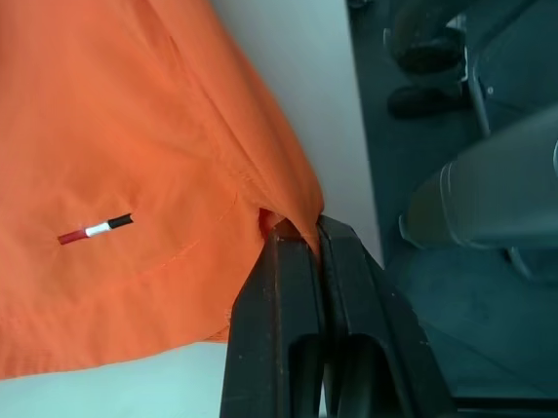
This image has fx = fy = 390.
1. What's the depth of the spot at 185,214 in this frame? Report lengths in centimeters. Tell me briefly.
About 11.5 centimeters.
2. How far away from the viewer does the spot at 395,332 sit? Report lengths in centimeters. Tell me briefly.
Approximately 6.3 centimeters.
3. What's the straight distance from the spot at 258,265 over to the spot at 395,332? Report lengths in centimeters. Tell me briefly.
2.7 centimeters
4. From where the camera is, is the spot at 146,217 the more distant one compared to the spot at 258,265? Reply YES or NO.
YES
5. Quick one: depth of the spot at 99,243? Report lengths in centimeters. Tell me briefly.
Maybe 12.9 centimeters.
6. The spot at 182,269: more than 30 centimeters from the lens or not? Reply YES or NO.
NO
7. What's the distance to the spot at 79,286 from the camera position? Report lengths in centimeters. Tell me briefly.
13.3 centimeters, roughly.
